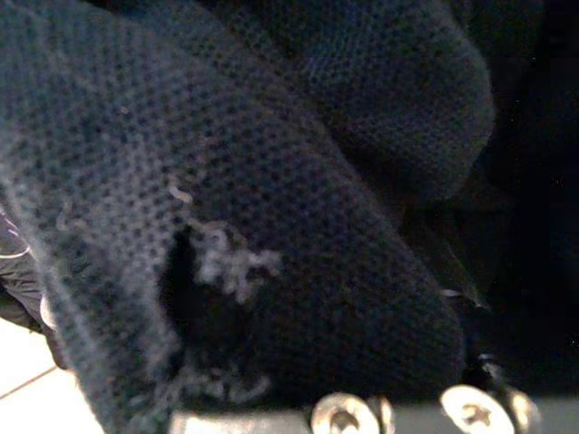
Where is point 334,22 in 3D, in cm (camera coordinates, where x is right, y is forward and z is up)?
(0.7, 5.4, 2.8)

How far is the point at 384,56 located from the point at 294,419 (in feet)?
0.19

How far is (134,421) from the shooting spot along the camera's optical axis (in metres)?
0.06

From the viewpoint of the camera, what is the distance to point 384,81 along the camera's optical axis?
5.6 centimetres

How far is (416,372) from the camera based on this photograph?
63mm

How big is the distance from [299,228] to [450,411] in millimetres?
38

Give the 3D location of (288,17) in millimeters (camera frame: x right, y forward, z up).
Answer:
(0, 55, 29)

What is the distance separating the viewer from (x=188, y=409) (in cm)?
6.3

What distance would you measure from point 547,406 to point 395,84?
0.06 m

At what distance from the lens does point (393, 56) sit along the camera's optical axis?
54 millimetres

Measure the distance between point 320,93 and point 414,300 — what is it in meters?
0.04

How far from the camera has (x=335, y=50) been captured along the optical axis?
55 mm

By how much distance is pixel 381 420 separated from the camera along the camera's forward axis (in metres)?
0.06

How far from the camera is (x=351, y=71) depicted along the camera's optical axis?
0.182 feet

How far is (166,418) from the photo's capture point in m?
0.06

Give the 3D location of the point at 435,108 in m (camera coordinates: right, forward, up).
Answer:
(0.023, 0.057, 0.016)

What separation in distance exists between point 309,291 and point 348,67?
0.04 meters
